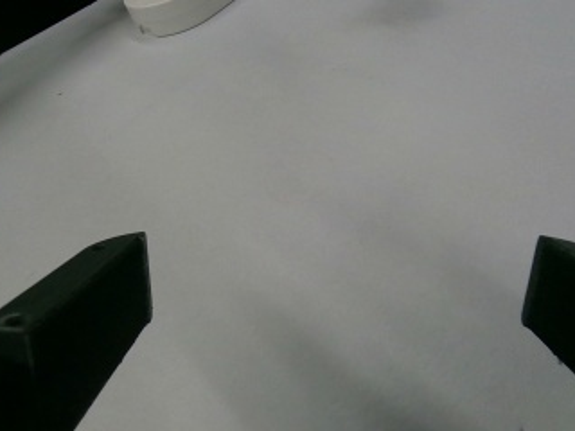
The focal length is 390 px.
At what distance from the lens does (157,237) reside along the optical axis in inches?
8.58

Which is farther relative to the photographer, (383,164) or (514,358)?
(383,164)

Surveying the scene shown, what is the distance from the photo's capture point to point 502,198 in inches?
6.63

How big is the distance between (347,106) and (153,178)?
0.130 m

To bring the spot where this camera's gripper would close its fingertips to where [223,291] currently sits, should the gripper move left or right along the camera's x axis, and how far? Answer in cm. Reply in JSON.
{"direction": "left", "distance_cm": 4.1}

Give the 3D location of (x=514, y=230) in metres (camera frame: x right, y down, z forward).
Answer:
(0.093, 0.006, 0.158)

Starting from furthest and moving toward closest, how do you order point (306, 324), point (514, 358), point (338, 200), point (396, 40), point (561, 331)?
point (396, 40), point (338, 200), point (306, 324), point (514, 358), point (561, 331)

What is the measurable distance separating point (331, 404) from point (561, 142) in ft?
0.507

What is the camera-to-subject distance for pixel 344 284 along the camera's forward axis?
0.548 feet

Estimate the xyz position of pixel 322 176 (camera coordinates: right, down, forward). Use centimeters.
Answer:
(1.9, -2.1, 20.8)

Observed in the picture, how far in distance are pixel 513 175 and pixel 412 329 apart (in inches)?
3.41

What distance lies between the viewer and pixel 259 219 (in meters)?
0.203

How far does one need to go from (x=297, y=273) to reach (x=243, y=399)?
5.6 centimetres

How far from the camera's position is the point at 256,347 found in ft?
0.531

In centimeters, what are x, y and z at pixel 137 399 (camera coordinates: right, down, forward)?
(-6.3, 7.7, 16.4)

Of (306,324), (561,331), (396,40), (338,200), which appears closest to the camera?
(561,331)

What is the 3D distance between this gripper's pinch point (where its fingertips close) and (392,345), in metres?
0.061

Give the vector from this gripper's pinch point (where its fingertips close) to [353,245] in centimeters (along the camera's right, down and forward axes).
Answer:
(1.9, 0.7, 6.5)

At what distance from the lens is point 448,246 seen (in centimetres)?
16.3

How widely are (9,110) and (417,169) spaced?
39.3 centimetres

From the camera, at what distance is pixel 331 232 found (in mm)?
185

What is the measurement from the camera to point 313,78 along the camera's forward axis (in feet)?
0.873

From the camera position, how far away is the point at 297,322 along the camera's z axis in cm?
16.3

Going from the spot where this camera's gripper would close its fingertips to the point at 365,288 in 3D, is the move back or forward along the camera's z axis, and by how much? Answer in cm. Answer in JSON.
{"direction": "forward", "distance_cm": 5.1}

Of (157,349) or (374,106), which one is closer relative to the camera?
(157,349)

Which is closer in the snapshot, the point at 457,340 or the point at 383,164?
the point at 457,340
